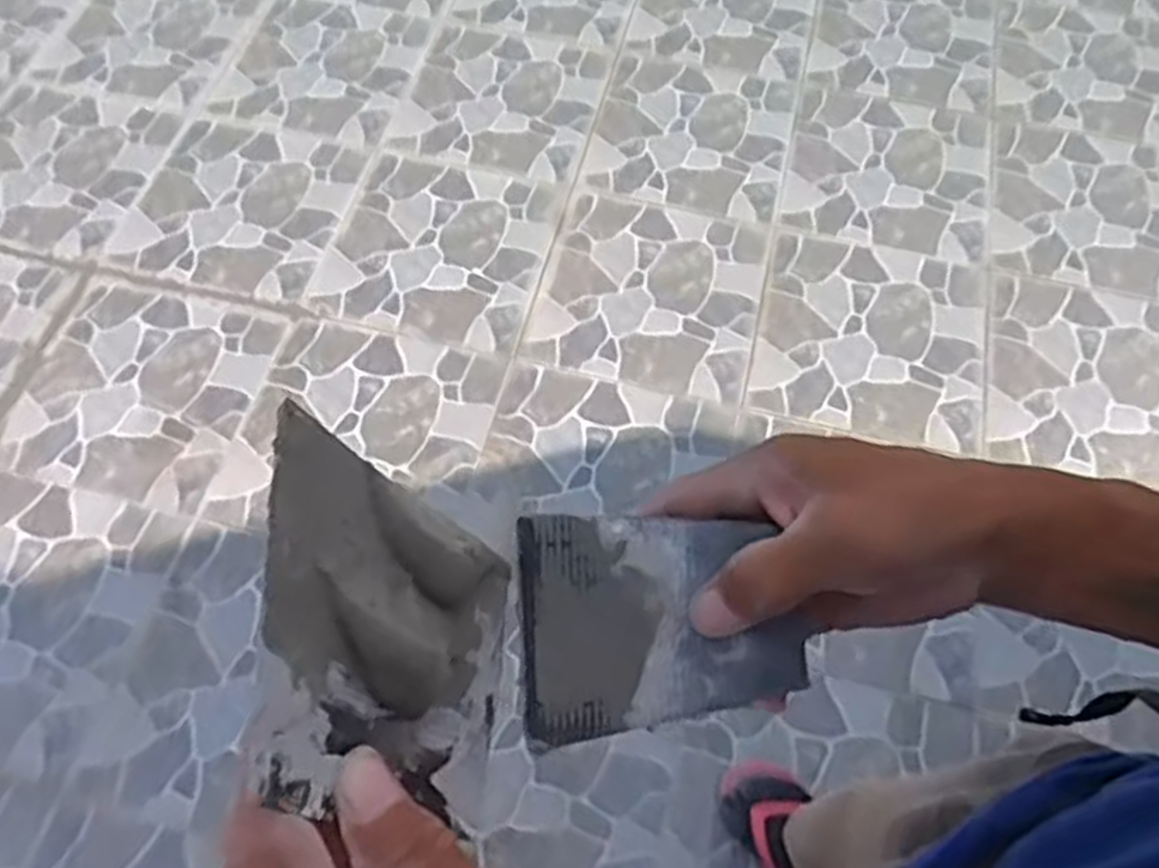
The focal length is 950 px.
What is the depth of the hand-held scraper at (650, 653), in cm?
34.9
